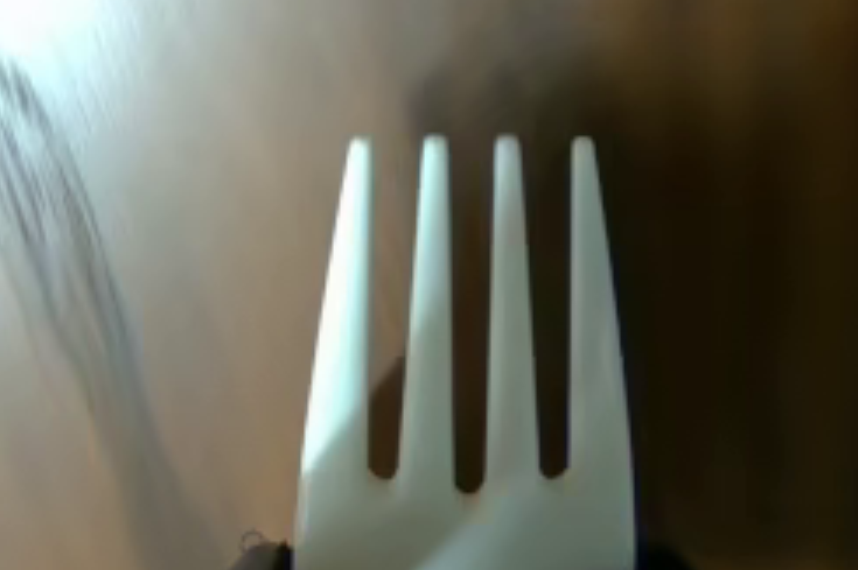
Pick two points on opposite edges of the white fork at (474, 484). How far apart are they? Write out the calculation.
Physical span ≈ 2.4 cm
Endpoints: (302, 484), (628, 484)
Apparent span = 628 - 302 = 326 px
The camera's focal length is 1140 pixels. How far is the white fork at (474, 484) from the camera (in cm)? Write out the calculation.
Distance = focal length · physical span / apparent span = 1140 · 2.4 / 326 = 8.4 cm
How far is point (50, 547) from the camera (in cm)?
10.7
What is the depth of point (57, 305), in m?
0.096
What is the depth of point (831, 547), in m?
0.102
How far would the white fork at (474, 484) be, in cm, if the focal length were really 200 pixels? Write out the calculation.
Distance = focal length · physical span / apparent span = 200 · 2.4 / 326 = 1.5 cm
